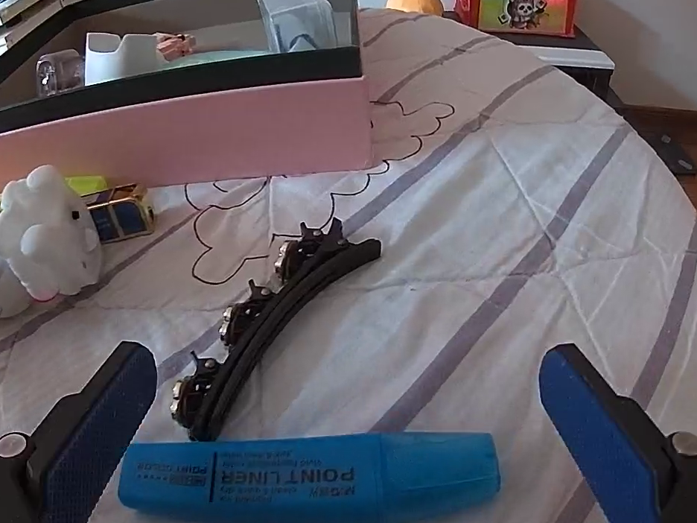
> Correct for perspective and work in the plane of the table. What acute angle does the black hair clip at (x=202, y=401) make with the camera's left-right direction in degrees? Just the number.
54
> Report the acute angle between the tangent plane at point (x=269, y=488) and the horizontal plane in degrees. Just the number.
4
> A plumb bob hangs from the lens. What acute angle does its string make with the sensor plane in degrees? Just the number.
48
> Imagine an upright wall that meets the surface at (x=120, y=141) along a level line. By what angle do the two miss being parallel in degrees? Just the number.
1
